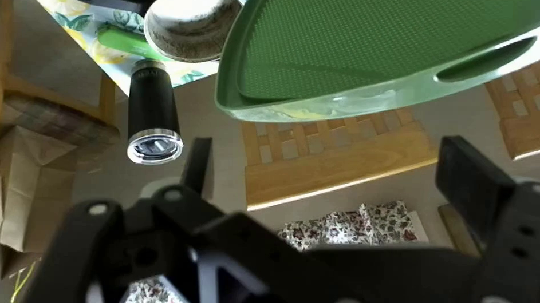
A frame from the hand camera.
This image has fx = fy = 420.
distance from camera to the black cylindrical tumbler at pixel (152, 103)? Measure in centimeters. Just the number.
72.2
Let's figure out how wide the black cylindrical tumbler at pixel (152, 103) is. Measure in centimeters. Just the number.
8.2
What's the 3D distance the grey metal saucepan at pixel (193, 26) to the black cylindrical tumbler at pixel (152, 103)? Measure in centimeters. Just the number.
15.0
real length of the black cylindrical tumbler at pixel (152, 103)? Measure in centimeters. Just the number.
18.6
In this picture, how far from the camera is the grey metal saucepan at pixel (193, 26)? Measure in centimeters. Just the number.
73.1
